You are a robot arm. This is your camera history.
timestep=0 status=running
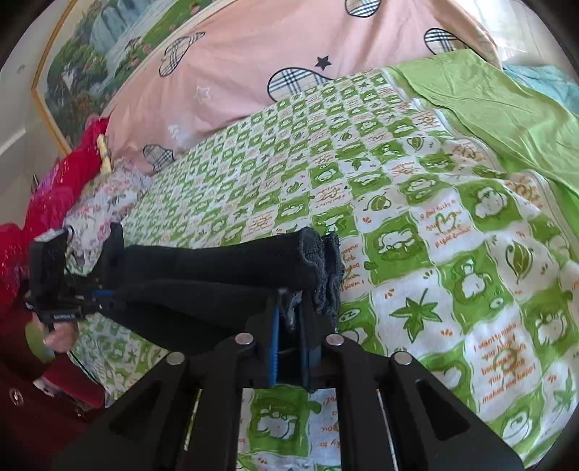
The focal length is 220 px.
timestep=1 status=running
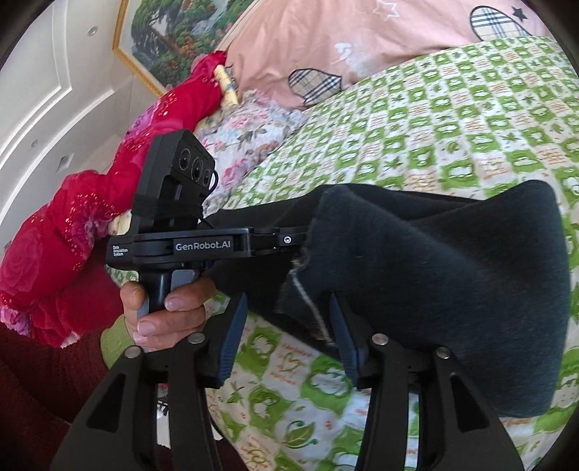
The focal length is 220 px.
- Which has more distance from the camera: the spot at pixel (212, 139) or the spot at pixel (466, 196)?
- the spot at pixel (212, 139)
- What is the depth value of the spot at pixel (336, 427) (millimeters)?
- 97 mm
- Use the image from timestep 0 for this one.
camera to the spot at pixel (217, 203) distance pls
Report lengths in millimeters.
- 384 mm
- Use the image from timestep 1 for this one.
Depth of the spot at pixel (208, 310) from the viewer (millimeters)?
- 271 mm
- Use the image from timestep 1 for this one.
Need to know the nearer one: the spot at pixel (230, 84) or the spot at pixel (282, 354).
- the spot at pixel (282, 354)
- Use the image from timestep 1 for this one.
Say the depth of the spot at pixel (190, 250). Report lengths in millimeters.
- 118 mm
